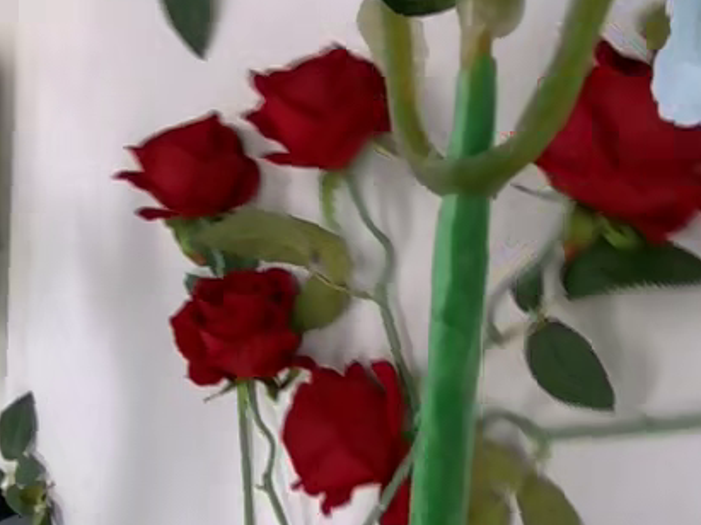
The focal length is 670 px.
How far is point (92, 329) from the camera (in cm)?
62.4
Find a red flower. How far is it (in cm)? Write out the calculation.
Position in the image: (328, 109)
Edges: (302, 61), (339, 169)
Apparent span = √((339 - 302)² + (169 - 61)²) = 114 px
Real span ≈ 6.0 cm
Depth = focal length × real span / apparent span = 670 × 6.0 / 114 = 35.3 cm
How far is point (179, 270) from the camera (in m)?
0.53
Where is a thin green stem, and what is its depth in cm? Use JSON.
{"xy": [251, 398], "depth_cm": 49.4}
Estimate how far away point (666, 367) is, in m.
0.31
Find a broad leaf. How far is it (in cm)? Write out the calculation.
Position in the image: (558, 360)
Edges: (531, 331), (611, 410)
Apparent span = √((611 - 531)² + (410 - 331)²) = 112 px
Real span ≈ 5.3 cm
Depth = focal length × real span / apparent span = 670 × 5.3 / 112 = 31.7 cm
